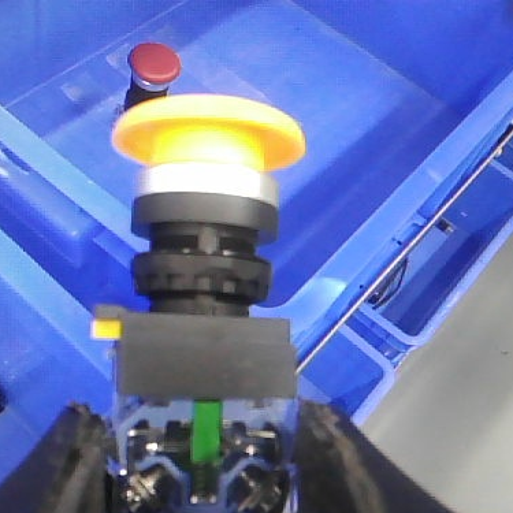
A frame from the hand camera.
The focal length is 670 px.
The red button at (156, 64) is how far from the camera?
Roughly 49.7 cm from the viewpoint.
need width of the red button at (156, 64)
roughly 3.7 cm
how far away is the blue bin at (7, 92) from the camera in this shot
49.7 cm, roughly.
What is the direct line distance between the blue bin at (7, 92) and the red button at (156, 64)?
Around 11.1 cm, point to point.
